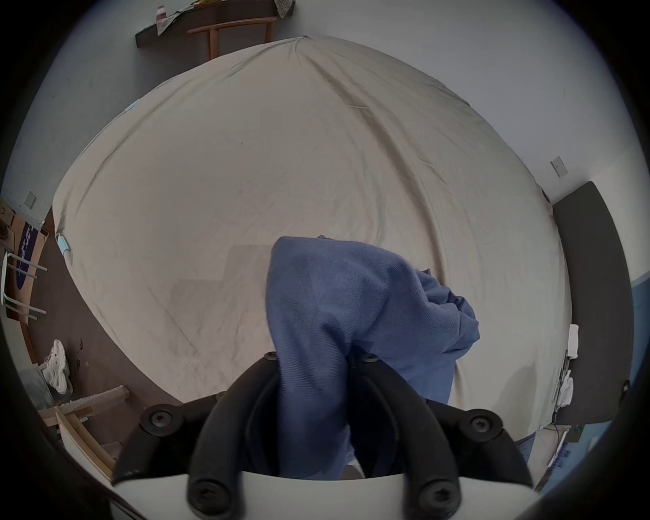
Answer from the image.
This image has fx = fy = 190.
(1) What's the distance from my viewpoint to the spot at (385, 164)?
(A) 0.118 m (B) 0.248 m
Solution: B
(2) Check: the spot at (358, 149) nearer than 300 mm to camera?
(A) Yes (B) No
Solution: A
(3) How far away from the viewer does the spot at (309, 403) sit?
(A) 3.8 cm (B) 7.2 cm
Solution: B
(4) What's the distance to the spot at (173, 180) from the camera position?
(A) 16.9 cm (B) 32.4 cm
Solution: A
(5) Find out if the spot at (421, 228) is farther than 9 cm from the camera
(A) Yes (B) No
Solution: A
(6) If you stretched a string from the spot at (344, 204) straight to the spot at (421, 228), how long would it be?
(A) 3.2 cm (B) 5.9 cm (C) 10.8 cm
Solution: C
